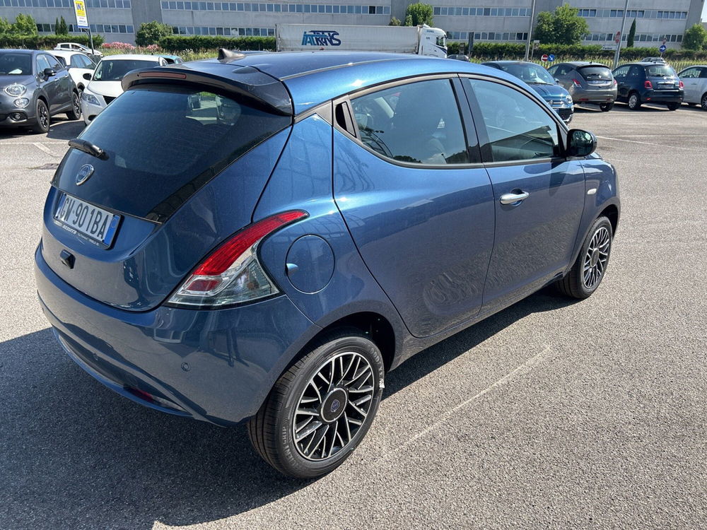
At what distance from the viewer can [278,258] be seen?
2135 millimetres

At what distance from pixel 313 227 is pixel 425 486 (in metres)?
1.25

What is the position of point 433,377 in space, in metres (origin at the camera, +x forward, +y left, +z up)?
(3.41, -0.47, -0.66)

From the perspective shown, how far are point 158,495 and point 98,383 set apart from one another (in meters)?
1.02

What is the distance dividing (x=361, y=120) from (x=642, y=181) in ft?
25.0

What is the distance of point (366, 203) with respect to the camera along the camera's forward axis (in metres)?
2.44

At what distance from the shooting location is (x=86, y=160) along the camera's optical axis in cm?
264

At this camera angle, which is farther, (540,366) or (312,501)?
(540,366)

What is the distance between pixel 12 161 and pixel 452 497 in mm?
8966

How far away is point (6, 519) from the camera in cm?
227

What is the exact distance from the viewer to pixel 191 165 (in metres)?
2.25

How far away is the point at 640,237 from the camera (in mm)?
6133

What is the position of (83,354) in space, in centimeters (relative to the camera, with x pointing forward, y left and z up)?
(254, 119, -39)

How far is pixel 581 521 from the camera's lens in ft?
7.75

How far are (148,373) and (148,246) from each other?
486 mm

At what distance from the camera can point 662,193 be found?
803 centimetres

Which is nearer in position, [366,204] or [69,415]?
[366,204]

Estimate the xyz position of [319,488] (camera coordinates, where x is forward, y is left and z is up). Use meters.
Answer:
(2.53, 0.15, -0.98)

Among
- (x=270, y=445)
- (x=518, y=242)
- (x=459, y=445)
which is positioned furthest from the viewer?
(x=518, y=242)

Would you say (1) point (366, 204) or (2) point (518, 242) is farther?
(2) point (518, 242)

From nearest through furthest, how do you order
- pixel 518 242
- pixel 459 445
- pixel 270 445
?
pixel 270 445
pixel 459 445
pixel 518 242

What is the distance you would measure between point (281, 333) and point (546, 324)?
8.41 ft

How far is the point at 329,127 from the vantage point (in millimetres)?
2412
